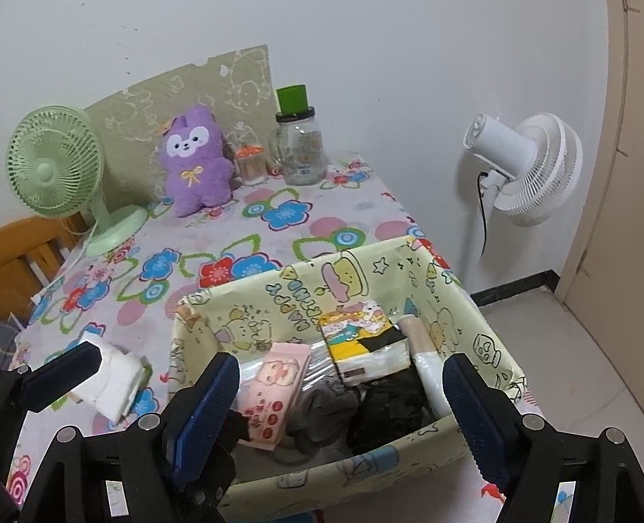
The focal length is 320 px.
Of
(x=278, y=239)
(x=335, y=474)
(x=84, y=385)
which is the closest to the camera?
(x=335, y=474)

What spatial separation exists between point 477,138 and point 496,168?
9.3 centimetres

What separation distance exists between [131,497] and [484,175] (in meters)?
0.770

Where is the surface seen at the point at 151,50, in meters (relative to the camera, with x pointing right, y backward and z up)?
(-0.367, -0.484, 0.449)

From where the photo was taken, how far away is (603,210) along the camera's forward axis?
778 mm

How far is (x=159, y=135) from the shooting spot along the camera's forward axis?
1.981 feet

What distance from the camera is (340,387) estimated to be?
20.4 cm

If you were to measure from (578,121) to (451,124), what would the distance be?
0.524 meters

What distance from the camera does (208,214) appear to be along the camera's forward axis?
0.565 meters

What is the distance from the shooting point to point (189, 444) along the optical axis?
0.066 meters

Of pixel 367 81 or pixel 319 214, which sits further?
pixel 367 81

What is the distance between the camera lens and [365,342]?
0.205 meters

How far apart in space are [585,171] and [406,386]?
3.802 feet

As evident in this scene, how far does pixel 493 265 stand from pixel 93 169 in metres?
1.210

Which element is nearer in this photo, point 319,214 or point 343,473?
point 343,473

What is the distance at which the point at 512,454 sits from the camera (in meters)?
0.056

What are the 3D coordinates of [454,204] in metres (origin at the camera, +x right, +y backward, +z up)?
(0.381, -0.847, 0.168)

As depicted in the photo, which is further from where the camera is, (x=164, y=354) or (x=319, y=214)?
(x=319, y=214)

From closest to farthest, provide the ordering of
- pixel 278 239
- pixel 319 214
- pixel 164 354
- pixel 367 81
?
pixel 164 354 < pixel 278 239 < pixel 319 214 < pixel 367 81

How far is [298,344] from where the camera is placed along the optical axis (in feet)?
0.904

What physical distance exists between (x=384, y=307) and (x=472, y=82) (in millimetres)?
687

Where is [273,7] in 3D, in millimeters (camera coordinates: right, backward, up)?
(-109, -486, 522)

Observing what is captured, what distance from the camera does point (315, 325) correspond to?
0.881ft
